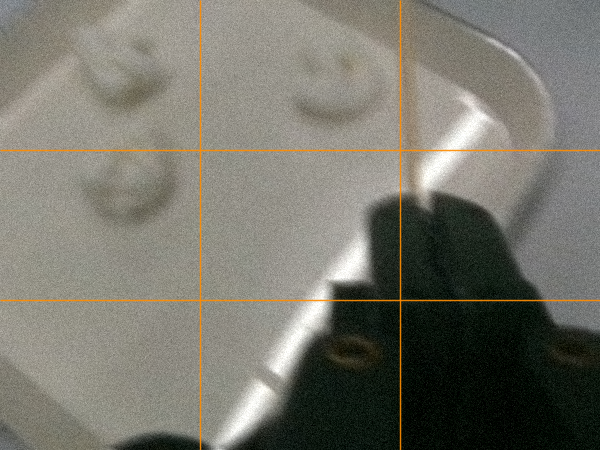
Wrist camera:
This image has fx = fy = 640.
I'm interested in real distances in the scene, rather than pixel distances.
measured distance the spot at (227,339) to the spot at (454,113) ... 9 centimeters.
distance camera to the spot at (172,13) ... 21 centimeters.
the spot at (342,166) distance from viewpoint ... 18 centimeters.
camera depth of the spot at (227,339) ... 16 centimeters.
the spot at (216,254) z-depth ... 17 centimeters.
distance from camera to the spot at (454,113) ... 18 centimeters.
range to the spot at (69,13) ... 20 centimeters.
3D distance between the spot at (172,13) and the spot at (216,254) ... 9 centimeters.
